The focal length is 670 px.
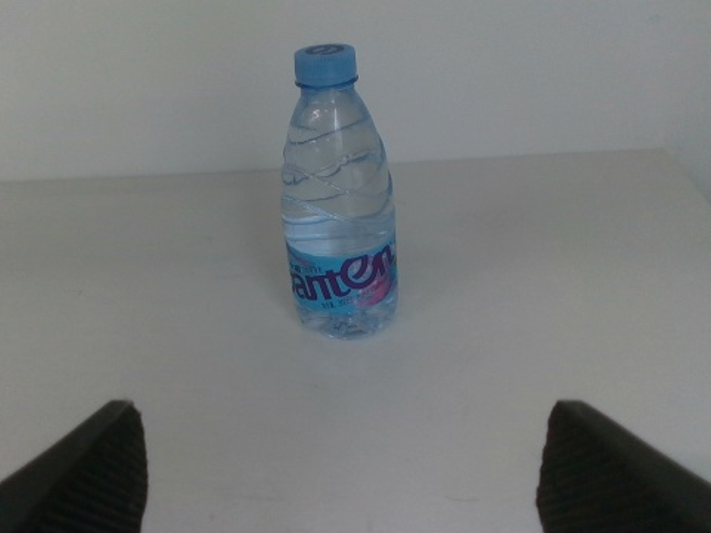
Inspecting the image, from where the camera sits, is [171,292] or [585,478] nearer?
[585,478]

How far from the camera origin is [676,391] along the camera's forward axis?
0.355 m

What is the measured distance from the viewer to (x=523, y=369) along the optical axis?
378 mm

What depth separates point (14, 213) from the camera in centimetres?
60.3

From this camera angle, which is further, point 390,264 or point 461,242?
point 461,242

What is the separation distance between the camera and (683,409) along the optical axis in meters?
0.344

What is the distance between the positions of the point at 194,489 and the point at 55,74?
0.462 meters

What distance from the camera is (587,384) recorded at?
36.4 centimetres

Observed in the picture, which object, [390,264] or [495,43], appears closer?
[390,264]

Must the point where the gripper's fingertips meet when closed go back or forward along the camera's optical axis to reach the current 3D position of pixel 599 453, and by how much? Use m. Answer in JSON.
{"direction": "back", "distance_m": 0.020}

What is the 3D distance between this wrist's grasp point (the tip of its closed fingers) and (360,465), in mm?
216

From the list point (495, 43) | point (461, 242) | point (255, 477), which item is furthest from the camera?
point (495, 43)

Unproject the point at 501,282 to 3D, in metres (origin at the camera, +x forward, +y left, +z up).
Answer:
(0.456, -0.097, -0.010)

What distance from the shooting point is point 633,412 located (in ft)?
1.130

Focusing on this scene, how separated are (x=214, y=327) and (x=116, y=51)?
1.040ft

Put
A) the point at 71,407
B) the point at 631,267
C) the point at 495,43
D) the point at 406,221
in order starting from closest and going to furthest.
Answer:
the point at 71,407
the point at 631,267
the point at 406,221
the point at 495,43

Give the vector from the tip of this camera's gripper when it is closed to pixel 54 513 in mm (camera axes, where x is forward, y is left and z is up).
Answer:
(-39, 35, 1)

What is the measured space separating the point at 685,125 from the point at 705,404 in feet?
1.127

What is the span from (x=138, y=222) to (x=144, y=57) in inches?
6.12

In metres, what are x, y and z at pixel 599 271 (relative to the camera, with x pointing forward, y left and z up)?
(0.460, -0.161, -0.003)

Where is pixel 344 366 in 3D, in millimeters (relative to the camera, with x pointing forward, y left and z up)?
(390, 7, -58)

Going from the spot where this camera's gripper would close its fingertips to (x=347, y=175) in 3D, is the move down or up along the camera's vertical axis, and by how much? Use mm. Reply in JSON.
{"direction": "up", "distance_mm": 79}

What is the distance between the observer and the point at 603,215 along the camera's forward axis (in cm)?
52.8

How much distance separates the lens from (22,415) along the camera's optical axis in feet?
1.211

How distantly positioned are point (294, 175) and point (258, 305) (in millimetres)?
125

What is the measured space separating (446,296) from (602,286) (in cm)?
9.8

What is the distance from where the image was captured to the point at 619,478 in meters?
0.094
